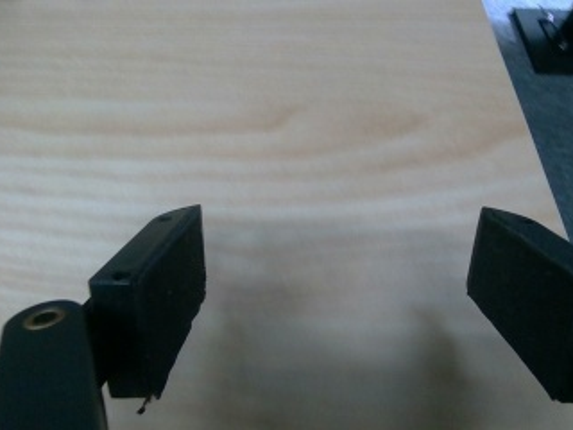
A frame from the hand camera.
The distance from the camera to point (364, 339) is 113mm.
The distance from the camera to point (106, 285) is 65mm.
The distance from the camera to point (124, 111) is 160mm.
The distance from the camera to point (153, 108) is 161mm.
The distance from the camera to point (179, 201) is 138mm.
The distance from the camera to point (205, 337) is 114mm.
